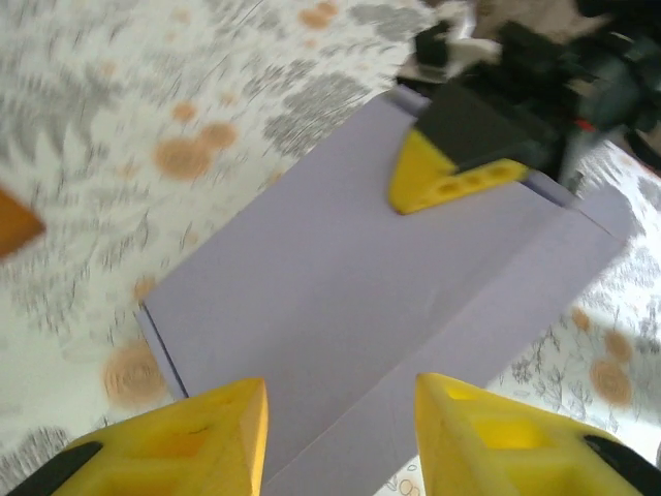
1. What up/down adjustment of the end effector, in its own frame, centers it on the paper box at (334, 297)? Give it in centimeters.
The up/down move of the end effector in its own frame that lines it up with the paper box at (334, 297) is 3.1 cm down.
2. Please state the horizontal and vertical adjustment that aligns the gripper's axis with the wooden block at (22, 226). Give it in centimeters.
In the gripper frame, pointing the fingers straight at the wooden block at (22, 226) calls for a shift of 19.6 cm left and 2.4 cm down.
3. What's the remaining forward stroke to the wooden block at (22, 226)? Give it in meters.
Along the gripper's pointing direction, the wooden block at (22, 226) lies ahead of the fingertips by 0.158 m.
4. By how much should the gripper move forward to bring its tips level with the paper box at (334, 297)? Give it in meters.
Along the gripper's pointing direction, the paper box at (334, 297) lies ahead of the fingertips by 0.091 m.
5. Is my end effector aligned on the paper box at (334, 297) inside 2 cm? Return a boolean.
False
